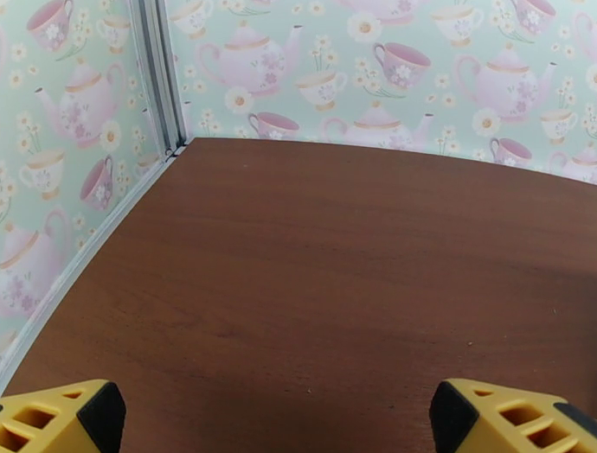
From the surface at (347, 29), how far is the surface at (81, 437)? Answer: 425mm
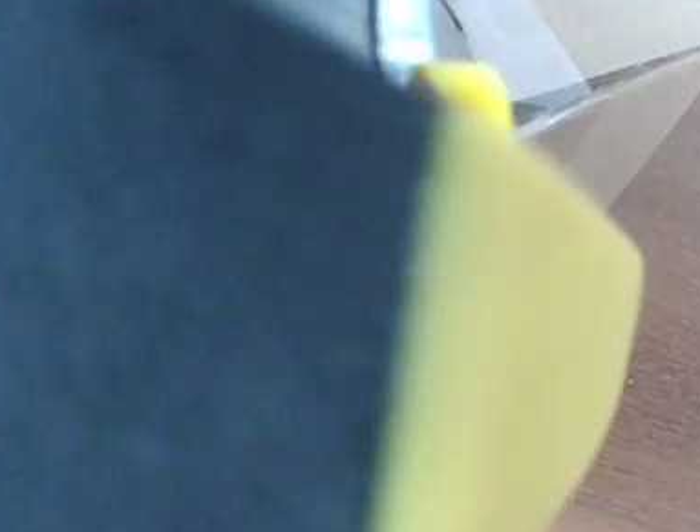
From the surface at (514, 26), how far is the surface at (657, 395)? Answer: 195mm
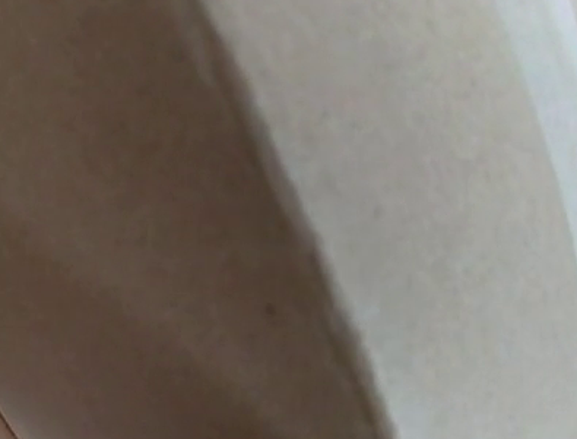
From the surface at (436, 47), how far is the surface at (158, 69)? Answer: 33mm
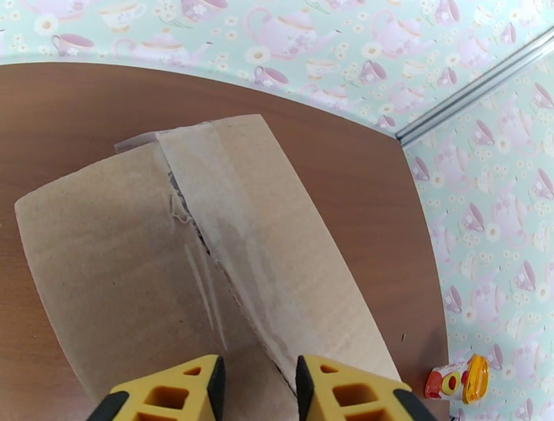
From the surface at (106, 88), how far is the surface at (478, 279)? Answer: 747mm
